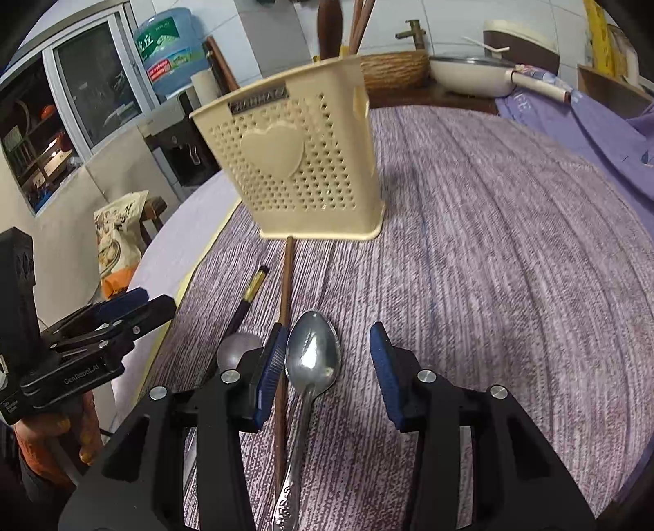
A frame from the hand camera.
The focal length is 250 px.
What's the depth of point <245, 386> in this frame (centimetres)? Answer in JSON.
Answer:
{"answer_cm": 7.6}
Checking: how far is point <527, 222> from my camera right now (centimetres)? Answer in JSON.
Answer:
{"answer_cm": 18.3}
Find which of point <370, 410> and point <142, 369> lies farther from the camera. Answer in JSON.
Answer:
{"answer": "point <142, 369>"}
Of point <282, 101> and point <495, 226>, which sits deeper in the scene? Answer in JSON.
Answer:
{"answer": "point <495, 226>"}
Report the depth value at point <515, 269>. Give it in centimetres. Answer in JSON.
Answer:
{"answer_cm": 15.7}
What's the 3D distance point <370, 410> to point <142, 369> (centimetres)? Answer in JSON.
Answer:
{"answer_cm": 22.0}
